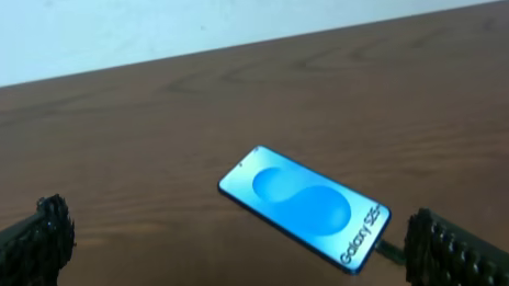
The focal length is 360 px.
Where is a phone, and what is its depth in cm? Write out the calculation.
Location: (327, 216)
Endpoints: (239, 162), (375, 245)
Apparent span = √((375 - 239)² + (245 - 162)²) = 159 px
Physical span ≈ 15.3 cm
Depth = focal length × physical span / apparent span = 360 × 15.3 / 159 = 34.6 cm
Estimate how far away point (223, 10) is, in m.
0.585
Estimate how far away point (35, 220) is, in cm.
8.6
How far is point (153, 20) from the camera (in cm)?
57.5
